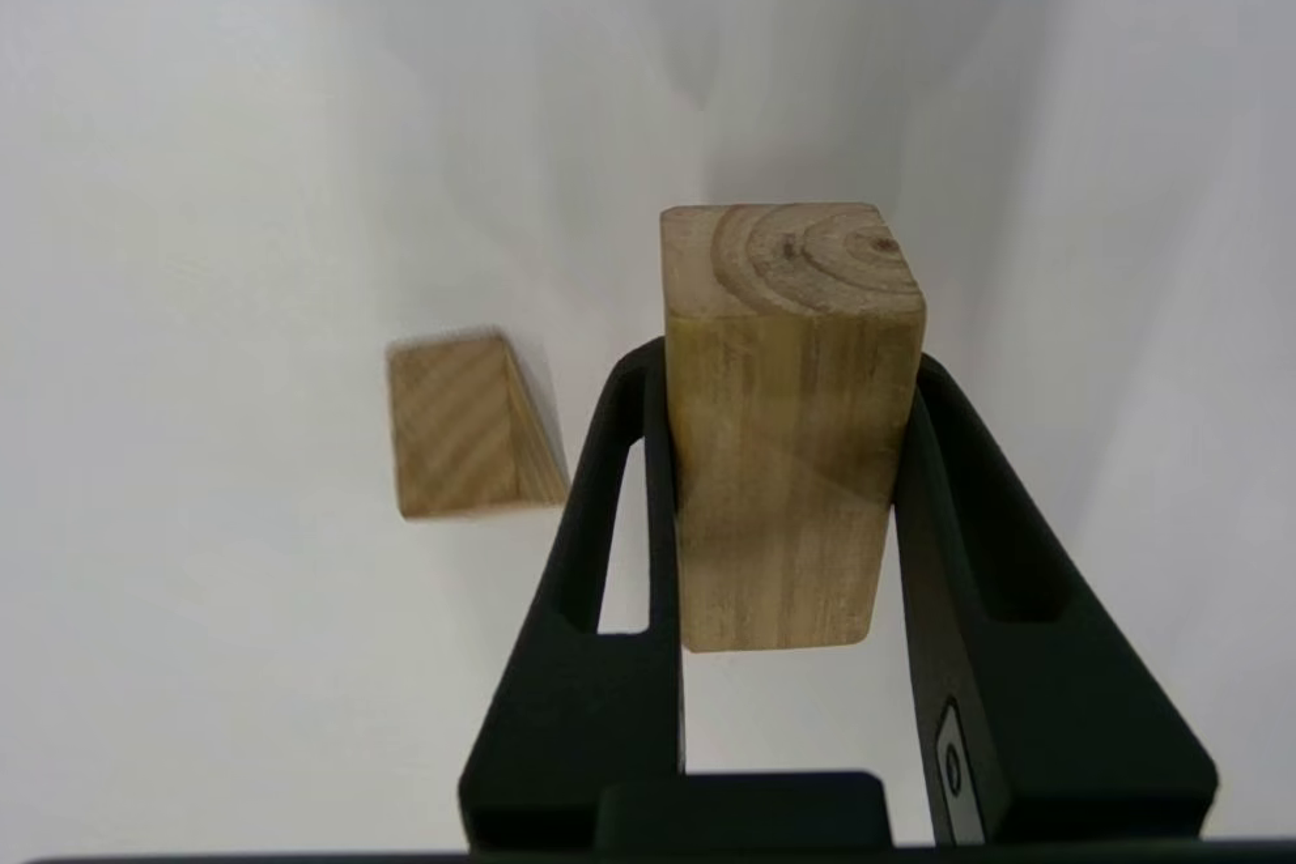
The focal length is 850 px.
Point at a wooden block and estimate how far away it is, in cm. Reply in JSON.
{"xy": [794, 303], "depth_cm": 9.6}
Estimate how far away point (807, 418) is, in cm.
10.3
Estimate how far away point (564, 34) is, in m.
0.136
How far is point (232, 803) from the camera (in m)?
0.283
